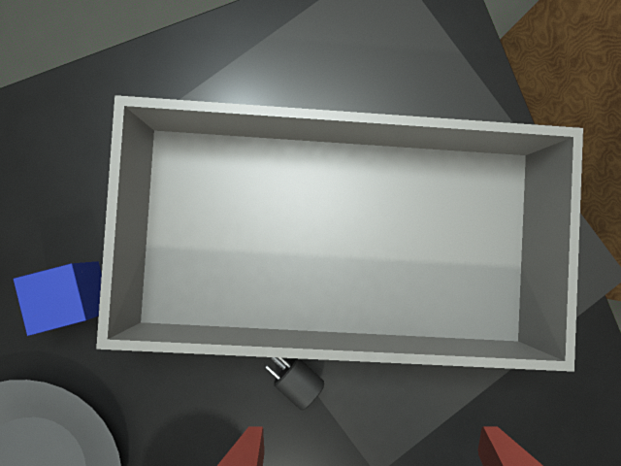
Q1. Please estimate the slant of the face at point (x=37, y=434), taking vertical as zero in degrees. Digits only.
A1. 90

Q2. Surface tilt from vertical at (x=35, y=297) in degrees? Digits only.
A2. 90

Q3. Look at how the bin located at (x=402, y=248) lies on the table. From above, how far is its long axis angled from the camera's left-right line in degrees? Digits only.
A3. 3

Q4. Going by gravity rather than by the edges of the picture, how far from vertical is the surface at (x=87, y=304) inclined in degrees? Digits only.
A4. 0

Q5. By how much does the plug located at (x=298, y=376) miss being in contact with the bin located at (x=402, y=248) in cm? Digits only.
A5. 1.1

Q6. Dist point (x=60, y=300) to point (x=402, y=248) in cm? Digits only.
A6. 27.6

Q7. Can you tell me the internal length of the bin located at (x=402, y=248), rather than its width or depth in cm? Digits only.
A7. 32.6

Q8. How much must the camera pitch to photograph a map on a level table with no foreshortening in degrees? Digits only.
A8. 3

